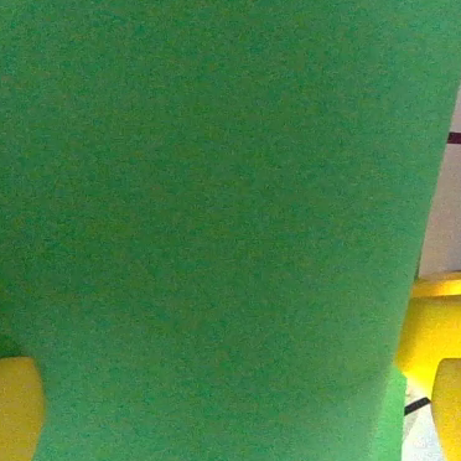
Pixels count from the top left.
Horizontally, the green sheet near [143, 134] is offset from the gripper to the left.
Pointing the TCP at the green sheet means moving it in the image up.
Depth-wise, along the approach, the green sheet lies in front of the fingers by 2.2 centimeters.
